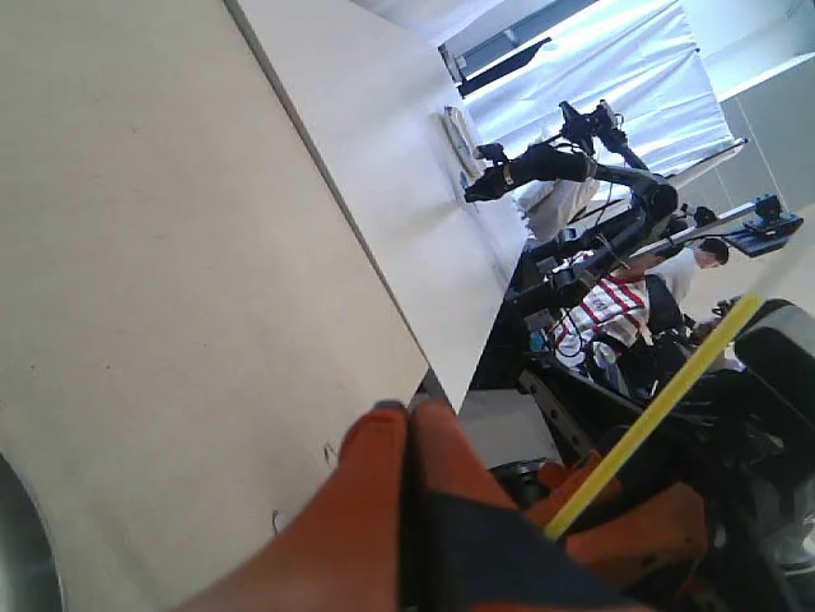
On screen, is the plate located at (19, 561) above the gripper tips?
no
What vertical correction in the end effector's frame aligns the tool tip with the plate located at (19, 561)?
down 17.5 centimetres
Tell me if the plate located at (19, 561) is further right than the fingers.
no
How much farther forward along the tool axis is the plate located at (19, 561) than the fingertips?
14.9 centimetres
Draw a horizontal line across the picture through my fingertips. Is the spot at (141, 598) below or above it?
below
